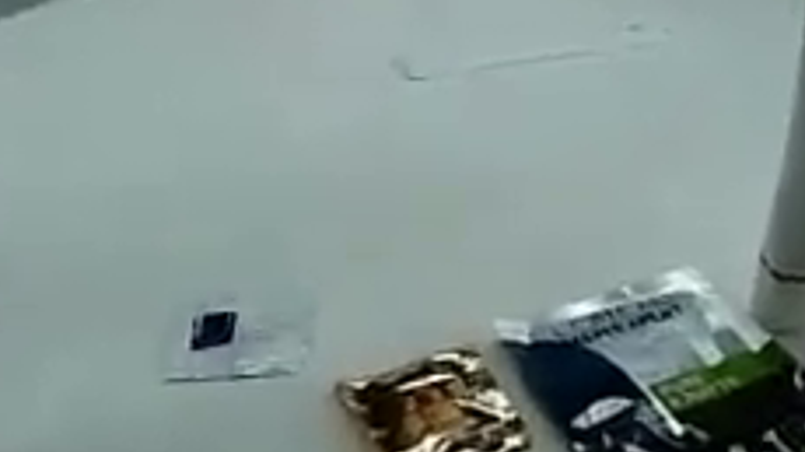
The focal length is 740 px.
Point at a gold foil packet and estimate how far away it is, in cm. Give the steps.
Pixel: (439, 418)
Endpoints: (369, 441), (503, 389)
Span in the image = √((503 − 369)² + (441 − 389)²) = 144 px
True span ≈ 5.9 cm
Distance from the camera = focal length × true span / span in the image = 740 × 5.9 / 144 = 30.3 cm
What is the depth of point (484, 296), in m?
0.356
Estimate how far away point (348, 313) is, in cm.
34.7
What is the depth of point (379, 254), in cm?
38.4
